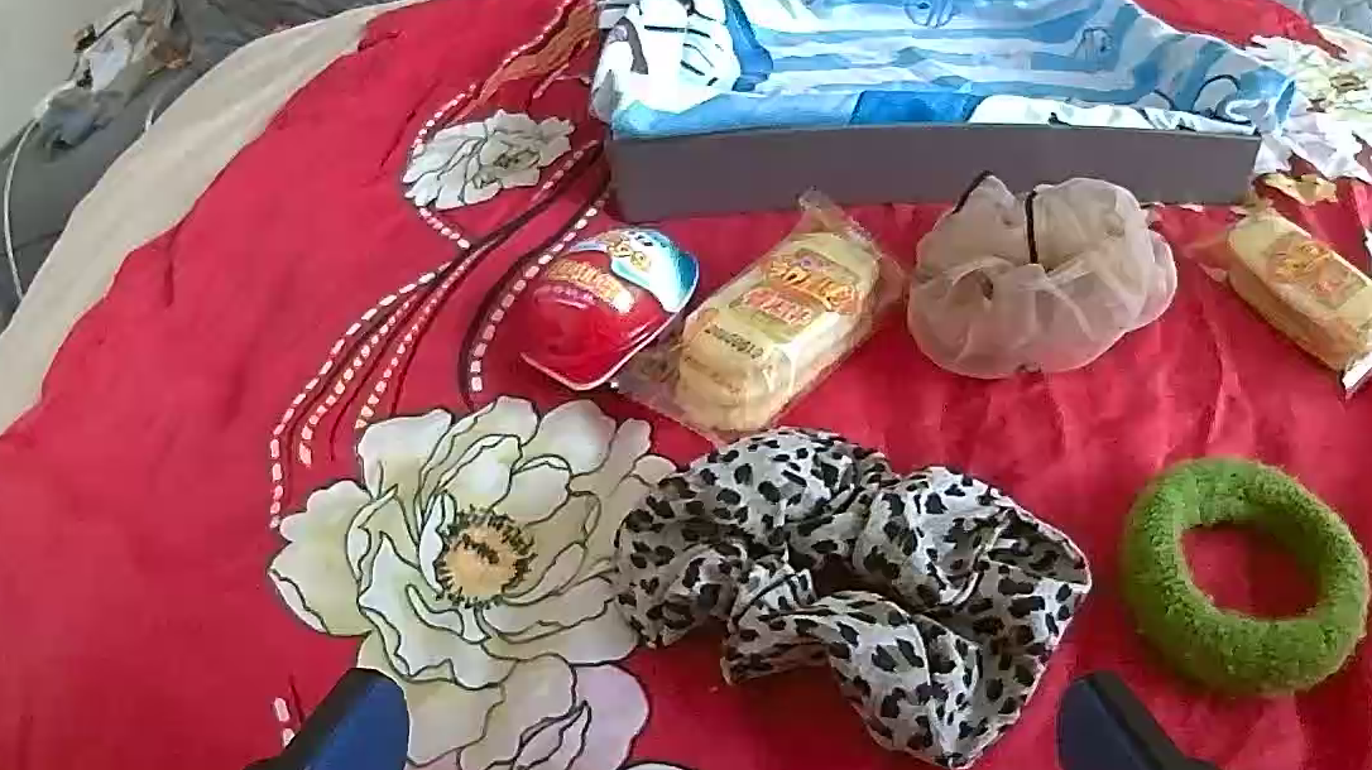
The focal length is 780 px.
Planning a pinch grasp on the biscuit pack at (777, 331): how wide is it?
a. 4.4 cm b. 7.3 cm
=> a
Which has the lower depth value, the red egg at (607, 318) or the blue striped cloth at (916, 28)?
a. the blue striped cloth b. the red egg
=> b
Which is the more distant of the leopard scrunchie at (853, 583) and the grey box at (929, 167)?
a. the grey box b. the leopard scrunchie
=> a
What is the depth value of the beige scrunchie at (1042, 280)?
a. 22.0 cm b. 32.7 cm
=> a
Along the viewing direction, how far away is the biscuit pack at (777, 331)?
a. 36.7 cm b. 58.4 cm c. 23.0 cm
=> c
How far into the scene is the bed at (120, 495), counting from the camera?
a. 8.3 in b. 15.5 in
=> a
